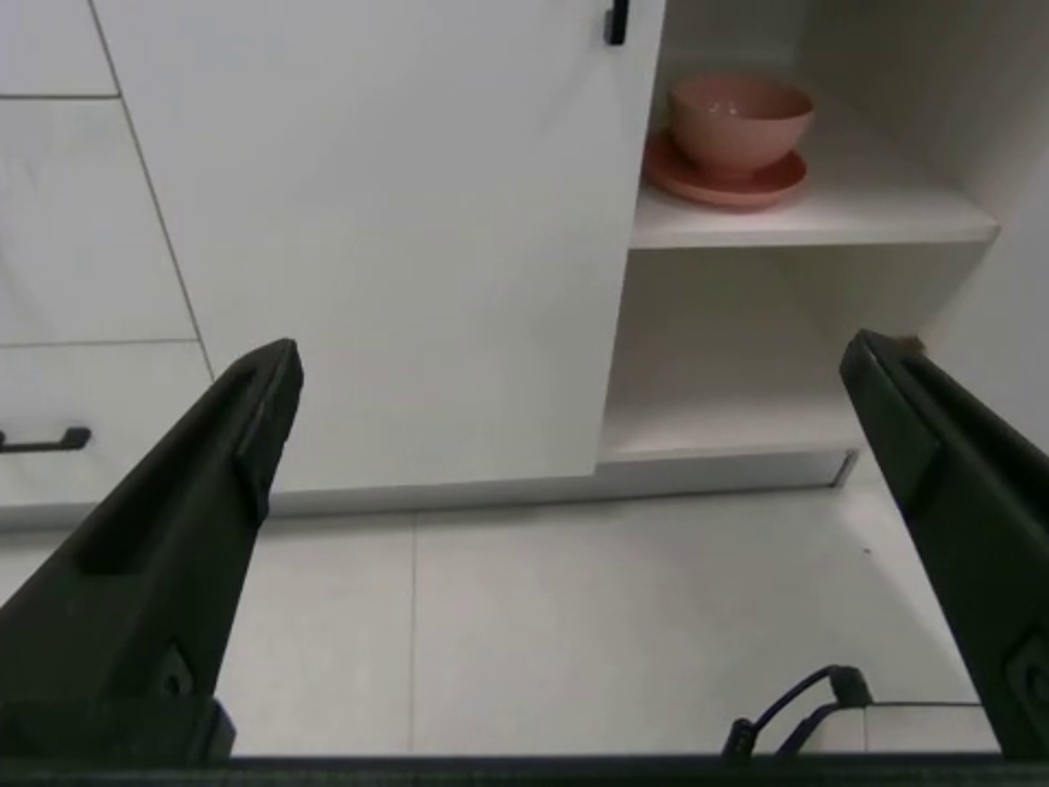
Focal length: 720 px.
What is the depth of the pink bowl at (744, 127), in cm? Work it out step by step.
Physical span ~ 12.7 cm
Edges: (672, 127), (807, 127)
Apparent span = 807 - 672 = 135 px
Distance from the camera = focal length * physical span / apparent span = 720 * 12.7 / 135 = 67.7 cm
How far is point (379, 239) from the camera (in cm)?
59.4
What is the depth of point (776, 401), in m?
0.884
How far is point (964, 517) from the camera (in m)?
0.095
